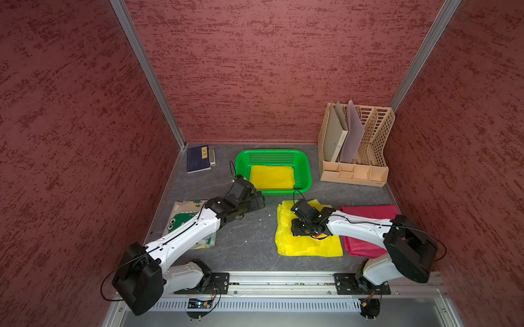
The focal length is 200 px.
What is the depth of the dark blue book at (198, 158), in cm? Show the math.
Edges: (186, 161), (209, 156)
True span ≈ 13.1 cm
Span in pixels = √((209 − 186)² + (161 − 156)²) = 24 px
Distance from the camera = focal length × true span / span in pixels = 200 × 13.1 / 24 = 109.2 cm
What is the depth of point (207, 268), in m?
0.68
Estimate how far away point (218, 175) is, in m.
1.08
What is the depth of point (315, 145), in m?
1.23
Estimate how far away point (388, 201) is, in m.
1.01
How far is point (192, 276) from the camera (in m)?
0.62
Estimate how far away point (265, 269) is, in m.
0.79
